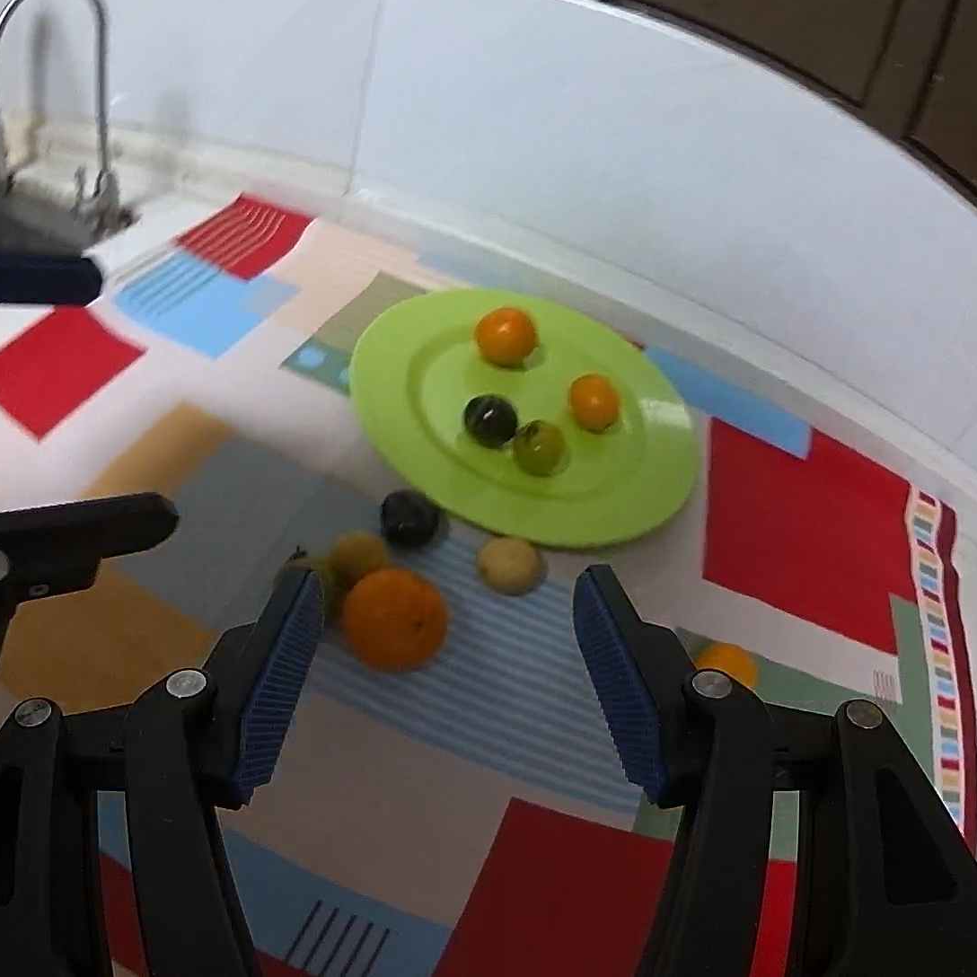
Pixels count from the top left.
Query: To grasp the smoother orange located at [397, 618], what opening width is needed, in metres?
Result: ~0.040 metres.
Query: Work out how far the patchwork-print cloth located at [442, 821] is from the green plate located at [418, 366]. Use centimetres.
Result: ~25.2 centimetres.
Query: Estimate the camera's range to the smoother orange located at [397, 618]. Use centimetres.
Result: ~19.5 centimetres.
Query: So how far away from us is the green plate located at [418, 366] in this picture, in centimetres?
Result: ~34.0 centimetres.
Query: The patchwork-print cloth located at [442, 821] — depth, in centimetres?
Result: ~17.0 centimetres.
